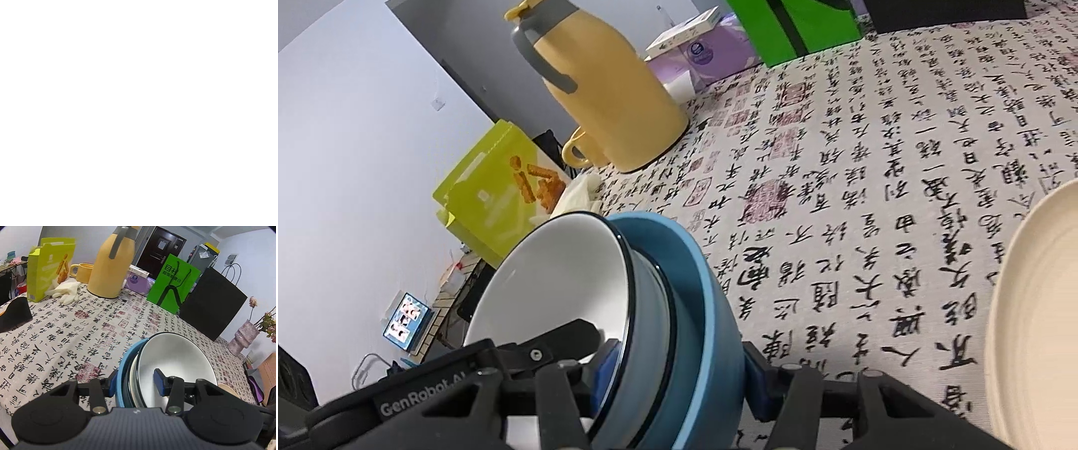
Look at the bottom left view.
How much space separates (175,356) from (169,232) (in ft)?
17.530

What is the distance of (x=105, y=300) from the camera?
48.9 centimetres

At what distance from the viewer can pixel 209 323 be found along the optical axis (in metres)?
0.633

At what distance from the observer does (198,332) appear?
653 millimetres

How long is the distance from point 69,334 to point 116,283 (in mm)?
293

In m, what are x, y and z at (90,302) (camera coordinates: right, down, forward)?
(-0.169, -0.137, 0.429)

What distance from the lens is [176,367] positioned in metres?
0.178

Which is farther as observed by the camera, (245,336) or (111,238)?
(245,336)

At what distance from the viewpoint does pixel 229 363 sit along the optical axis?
1.822 ft

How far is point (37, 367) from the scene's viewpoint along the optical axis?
0.193 m

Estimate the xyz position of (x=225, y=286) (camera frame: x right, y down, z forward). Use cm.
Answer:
(45.4, -28.3, 51.1)

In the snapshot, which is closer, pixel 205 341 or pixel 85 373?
pixel 85 373

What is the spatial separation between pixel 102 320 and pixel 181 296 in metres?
0.446

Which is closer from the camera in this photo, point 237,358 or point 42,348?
point 42,348

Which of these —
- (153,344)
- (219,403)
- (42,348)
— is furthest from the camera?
(42,348)

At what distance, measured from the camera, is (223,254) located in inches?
79.52

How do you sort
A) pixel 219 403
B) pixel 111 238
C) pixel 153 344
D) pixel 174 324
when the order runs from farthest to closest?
1. pixel 174 324
2. pixel 111 238
3. pixel 153 344
4. pixel 219 403

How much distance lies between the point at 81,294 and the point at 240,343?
3.070ft

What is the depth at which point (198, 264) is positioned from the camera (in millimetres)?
2524

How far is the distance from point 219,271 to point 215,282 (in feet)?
7.721

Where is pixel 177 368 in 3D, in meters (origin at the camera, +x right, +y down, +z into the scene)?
(0.057, 0.040, 0.177)

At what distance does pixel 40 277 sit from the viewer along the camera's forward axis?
271mm

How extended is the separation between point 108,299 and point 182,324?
38.3 cm
